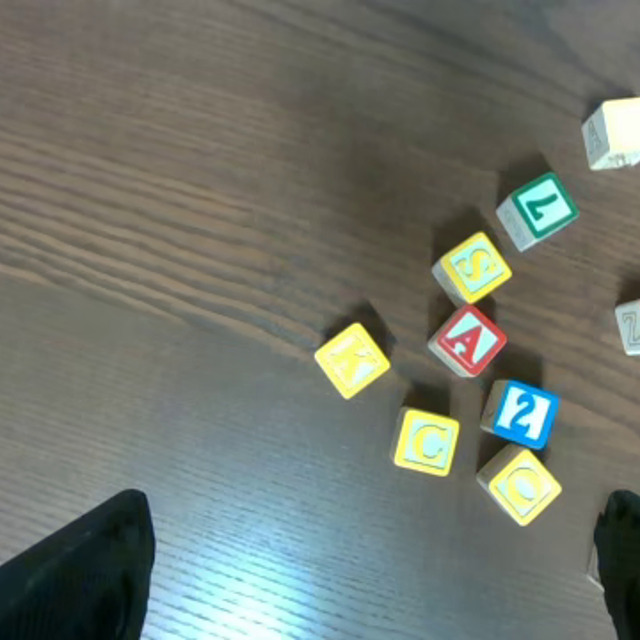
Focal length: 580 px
Depth-wise, along the approach, the block seen at 621,127 lies in front of the fingers by 27.1 cm.
To line the gripper up with the block seen at 621,127, it should move 14.3 cm right and 2.7 cm up.
In the left-right direction, the yellow cube seen at 352,361 is displaced from the claw by 0.9 cm left.
The forward distance from the fingertips along the gripper's pointing direction to the yellow cube seen at 352,361 is 19.4 cm.
